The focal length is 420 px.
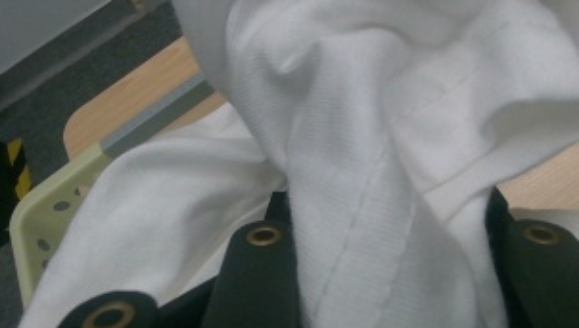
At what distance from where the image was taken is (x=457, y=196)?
3.20 inches

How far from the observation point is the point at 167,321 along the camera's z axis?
6.9 centimetres

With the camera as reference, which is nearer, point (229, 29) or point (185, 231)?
point (229, 29)

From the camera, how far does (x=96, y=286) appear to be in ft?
0.391

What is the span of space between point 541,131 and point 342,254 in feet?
0.163

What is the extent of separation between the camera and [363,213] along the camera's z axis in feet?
0.222

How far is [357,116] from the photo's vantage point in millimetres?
72

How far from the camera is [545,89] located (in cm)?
7.3

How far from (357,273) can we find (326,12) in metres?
0.049

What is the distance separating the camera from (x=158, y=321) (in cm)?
6.6

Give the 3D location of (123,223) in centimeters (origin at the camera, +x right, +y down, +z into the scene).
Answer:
(-4.8, 1.7, 12.9)

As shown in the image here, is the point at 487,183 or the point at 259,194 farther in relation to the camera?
the point at 259,194

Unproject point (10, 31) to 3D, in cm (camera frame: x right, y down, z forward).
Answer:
(-85.4, -41.0, 136.3)

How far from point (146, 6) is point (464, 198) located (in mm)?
1546

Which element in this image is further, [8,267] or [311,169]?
[8,267]

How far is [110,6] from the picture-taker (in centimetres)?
141.4

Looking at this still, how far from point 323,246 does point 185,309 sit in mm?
25
